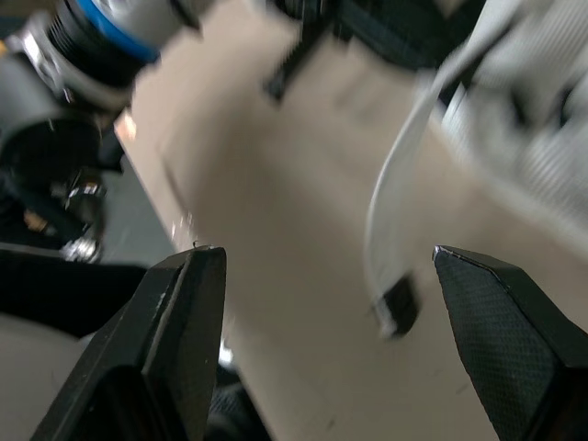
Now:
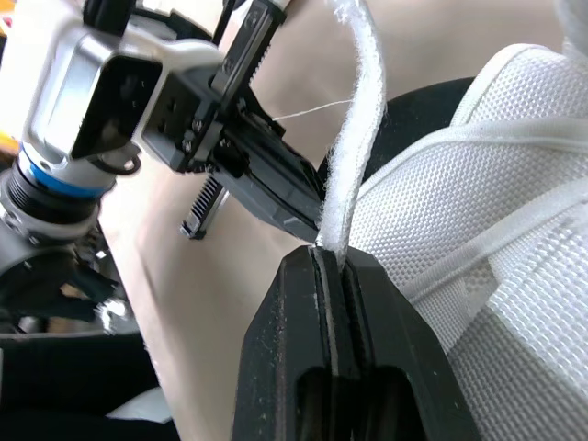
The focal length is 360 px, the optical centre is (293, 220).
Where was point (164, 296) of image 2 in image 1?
[200, 191]
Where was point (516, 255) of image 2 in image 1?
out of view
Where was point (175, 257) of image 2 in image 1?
[217, 153]
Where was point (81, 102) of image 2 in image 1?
out of view
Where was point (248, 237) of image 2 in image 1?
[320, 125]
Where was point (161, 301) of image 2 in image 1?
[194, 197]
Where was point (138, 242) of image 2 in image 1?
[165, 142]
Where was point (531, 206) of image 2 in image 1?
out of view
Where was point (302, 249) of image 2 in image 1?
on the gripper
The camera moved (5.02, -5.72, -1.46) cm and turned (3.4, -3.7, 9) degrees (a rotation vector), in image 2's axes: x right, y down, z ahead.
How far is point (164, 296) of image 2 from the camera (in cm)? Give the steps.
Match in image 1: (200, 191)
Lens distortion: small
Corrected for the turn = (200, 191) rotated by (-3.4, 3.7, -9) degrees = (223, 225)
Parallax in y = 225 - 296 = -71 px
Pixels from centre = 225 - 220 = 5 px
Depth = (focal length * move down - pixels from centre * move ahead) / parallax = (360 * (-5.72) - 5 * (-1.46)) / (-71) = (-2059.2 - (-7.3)) / (-71) = -2051.9 / (-71) = 28.9 cm
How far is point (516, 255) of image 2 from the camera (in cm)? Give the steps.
Match in image 1: out of view, so can't triangulate
Depth by eye ≈ 8.2 cm
